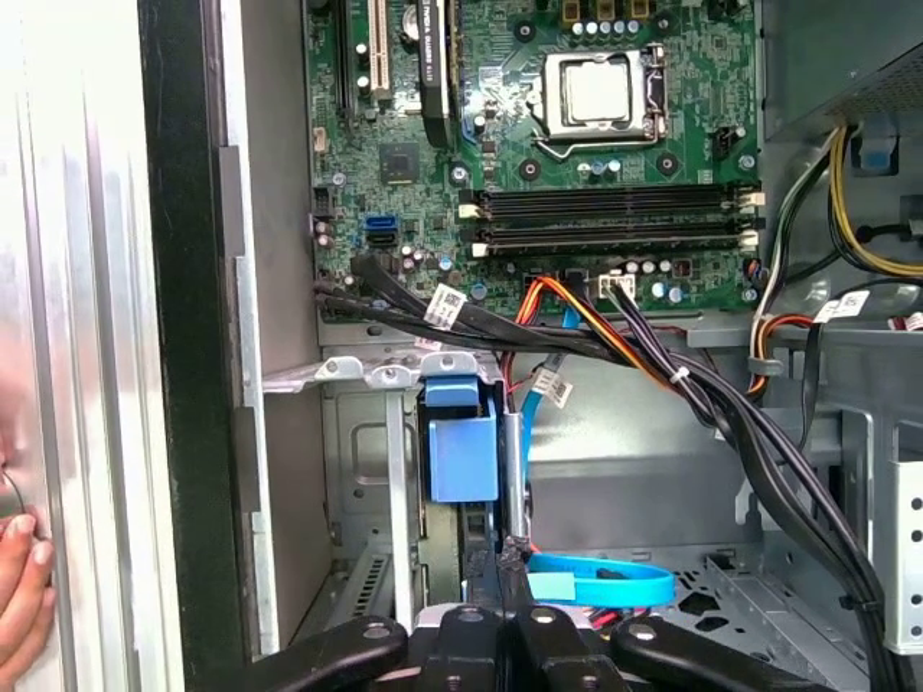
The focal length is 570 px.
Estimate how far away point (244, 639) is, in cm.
16.8
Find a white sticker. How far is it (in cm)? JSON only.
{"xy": [447, 302], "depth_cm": 24.6}
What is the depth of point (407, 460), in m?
0.186
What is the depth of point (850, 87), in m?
0.247
